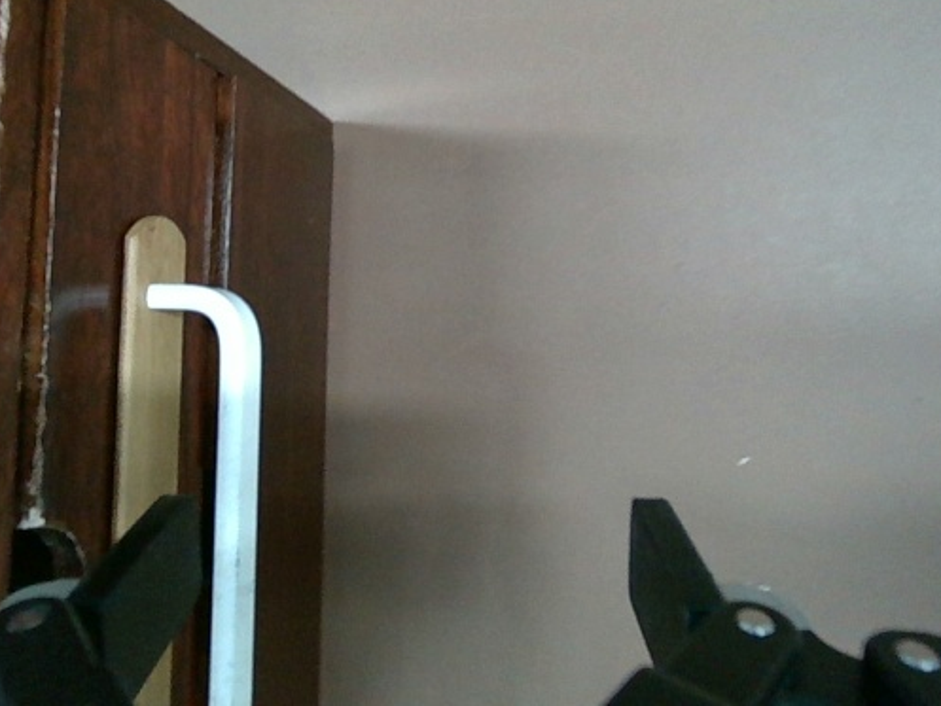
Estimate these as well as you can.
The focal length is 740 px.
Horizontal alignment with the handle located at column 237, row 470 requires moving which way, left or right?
Left

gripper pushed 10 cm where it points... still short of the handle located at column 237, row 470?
No

